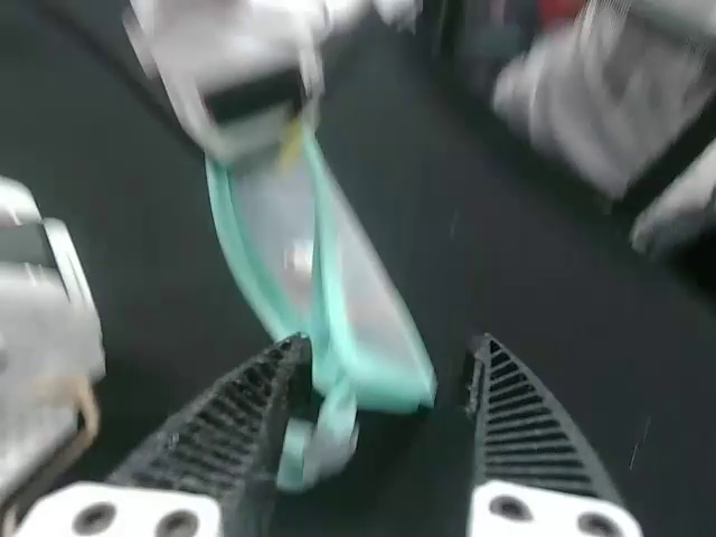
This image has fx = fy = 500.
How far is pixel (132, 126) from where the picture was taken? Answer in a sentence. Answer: In camera coordinates, pixel (132, 126) has a depth of 15.7 inches.
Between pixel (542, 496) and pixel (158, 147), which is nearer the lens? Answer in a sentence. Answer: Looking at pixel (158, 147) and pixel (542, 496), the camera sits closer to pixel (542, 496).
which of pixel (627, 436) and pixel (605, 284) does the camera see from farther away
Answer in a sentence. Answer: Of pixel (627, 436) and pixel (605, 284), the one with the larger depth is pixel (605, 284).
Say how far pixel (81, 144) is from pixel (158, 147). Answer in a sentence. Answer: The direct distance between pixel (81, 144) and pixel (158, 147) works out to 2.1 inches.
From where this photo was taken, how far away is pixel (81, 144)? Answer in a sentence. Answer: Measured from the camera, pixel (81, 144) is 14.9 inches away.
